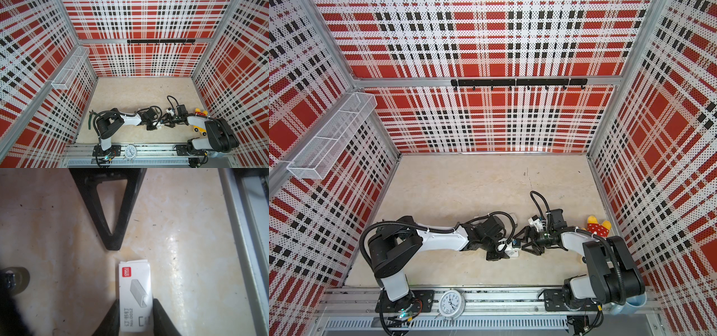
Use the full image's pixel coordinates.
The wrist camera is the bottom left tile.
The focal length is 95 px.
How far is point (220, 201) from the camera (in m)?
0.12
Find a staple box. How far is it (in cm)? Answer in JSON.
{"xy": [134, 284], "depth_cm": 8.6}
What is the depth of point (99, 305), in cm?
9.9
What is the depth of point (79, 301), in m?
0.10
